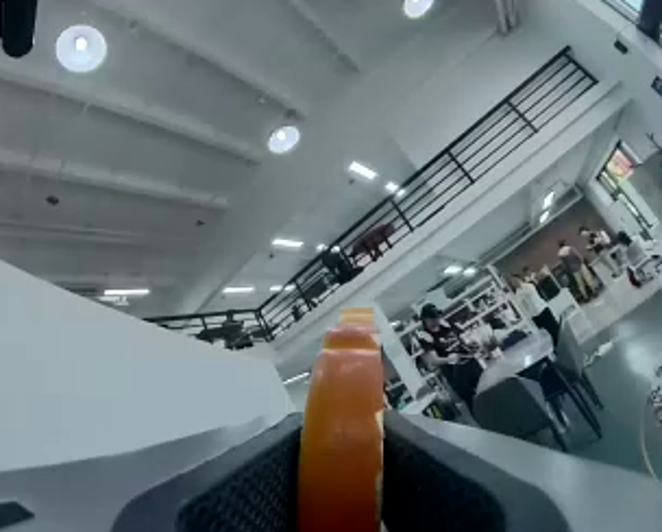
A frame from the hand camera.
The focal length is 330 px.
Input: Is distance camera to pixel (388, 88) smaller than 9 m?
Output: Yes
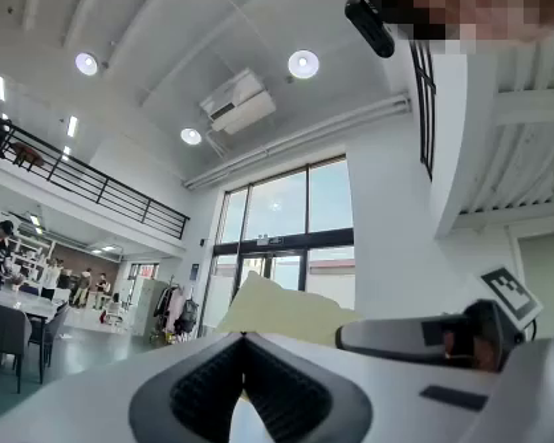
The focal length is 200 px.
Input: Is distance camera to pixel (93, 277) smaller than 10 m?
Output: Yes
